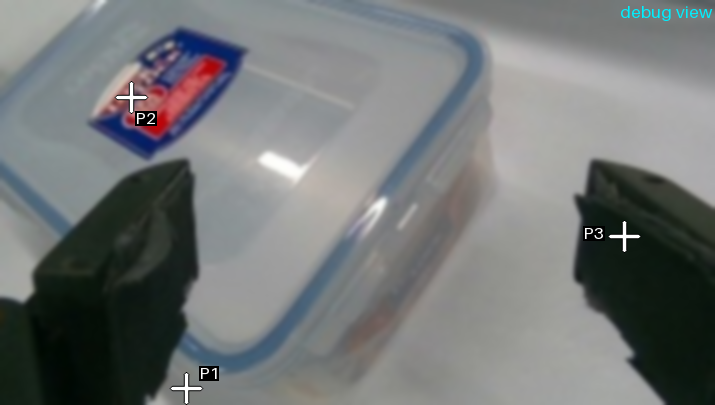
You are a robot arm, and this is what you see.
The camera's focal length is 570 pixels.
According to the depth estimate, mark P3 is 9 centimetres from the camera.
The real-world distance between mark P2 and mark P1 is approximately 11 centimetres.
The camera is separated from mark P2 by 20 centimetres.
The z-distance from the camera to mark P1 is 22 centimetres.
